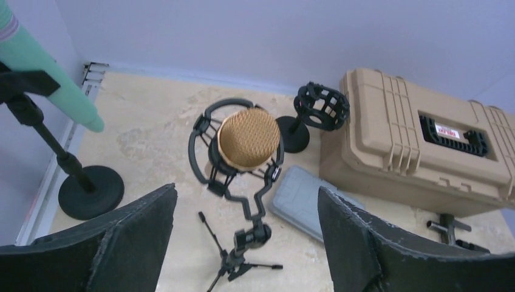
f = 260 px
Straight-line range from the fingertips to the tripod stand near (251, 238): eleven centimetres.
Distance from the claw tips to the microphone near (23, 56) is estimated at twenty-five centimetres.
